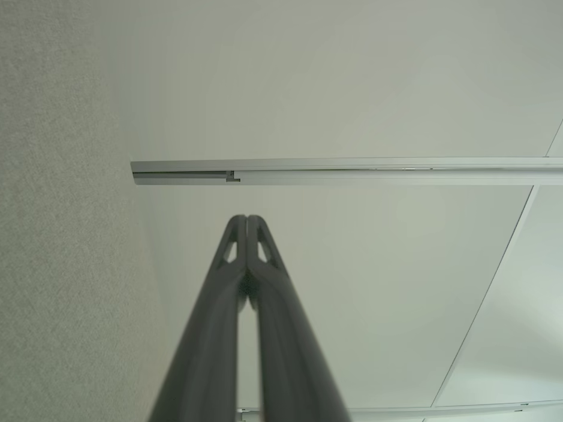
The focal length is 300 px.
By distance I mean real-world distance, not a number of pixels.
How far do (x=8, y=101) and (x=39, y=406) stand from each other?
0.239 meters

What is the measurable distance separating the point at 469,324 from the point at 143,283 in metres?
0.987

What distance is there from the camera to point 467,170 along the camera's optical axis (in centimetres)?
72.3

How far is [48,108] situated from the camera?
0.223 meters

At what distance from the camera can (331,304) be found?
89.2cm

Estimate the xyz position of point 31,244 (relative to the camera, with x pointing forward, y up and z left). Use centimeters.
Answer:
(20.6, -2.7, 19.3)

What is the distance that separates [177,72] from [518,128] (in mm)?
752

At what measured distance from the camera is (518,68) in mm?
617

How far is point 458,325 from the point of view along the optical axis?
96.7 cm

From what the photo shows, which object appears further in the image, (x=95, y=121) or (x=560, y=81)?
(x=560, y=81)

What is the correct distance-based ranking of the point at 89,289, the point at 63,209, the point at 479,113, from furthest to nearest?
the point at 479,113 → the point at 89,289 → the point at 63,209

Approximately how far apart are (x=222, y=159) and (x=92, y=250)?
1.334 ft

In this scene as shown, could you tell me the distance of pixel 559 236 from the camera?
841 millimetres

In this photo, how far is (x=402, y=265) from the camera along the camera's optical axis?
2.767 ft

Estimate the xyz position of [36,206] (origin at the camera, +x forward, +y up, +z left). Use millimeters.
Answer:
(211, 3, 194)

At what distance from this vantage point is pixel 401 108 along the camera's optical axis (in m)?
0.641

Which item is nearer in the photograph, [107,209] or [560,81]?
[107,209]

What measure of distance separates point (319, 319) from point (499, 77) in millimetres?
752

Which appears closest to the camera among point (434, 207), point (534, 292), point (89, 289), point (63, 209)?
point (63, 209)

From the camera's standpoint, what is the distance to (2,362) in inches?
7.04

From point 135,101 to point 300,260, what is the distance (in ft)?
1.843

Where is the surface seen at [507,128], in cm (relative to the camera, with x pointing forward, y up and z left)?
(67.7, 18.3, -50.0)
